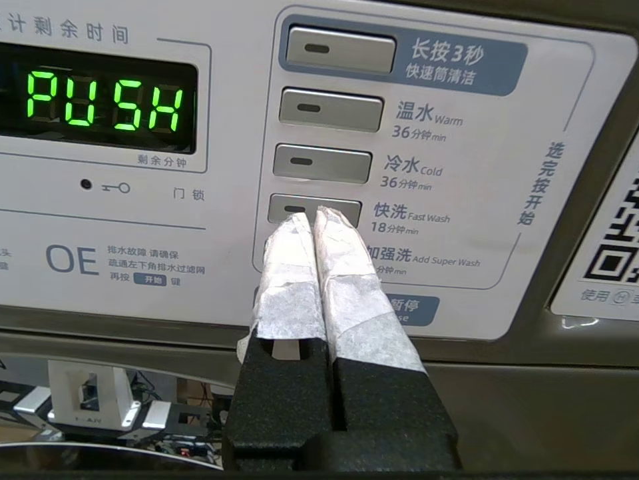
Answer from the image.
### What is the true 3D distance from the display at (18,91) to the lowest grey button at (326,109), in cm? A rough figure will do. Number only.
9

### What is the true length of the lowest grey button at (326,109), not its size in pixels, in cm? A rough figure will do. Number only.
3

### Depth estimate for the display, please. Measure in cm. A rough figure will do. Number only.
12

